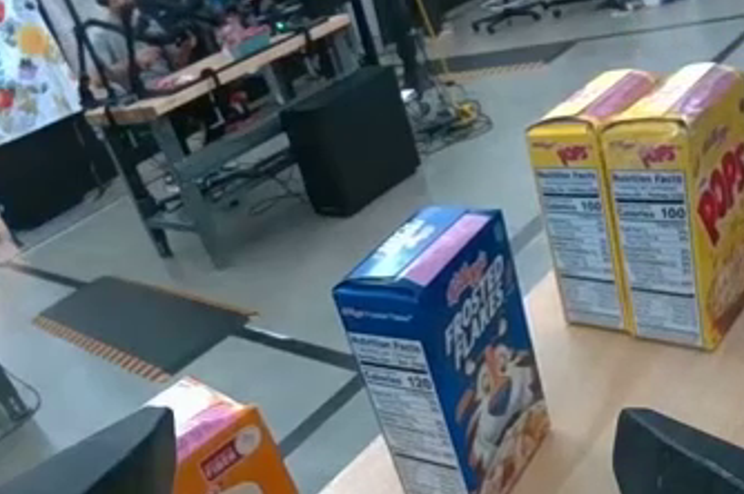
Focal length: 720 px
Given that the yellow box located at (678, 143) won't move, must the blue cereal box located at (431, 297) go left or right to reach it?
right
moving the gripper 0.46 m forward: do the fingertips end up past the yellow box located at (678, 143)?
yes
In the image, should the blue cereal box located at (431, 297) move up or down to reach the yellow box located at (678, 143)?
up
